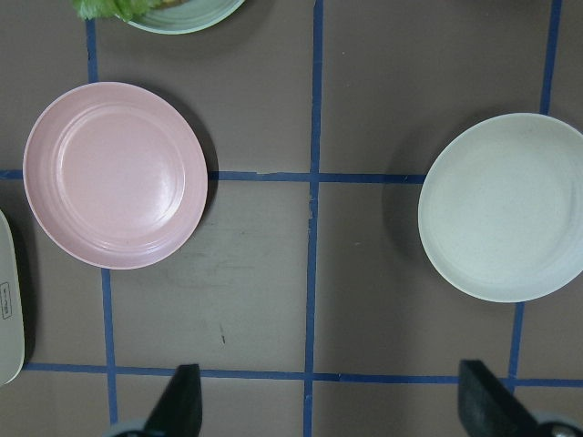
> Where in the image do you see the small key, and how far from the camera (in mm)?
Small key not visible
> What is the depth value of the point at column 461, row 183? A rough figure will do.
464 millimeters
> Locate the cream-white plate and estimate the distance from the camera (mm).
column 505, row 207, 469 millimeters
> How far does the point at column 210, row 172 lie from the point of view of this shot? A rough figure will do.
482 millimeters
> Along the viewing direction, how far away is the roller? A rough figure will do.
Not in the image
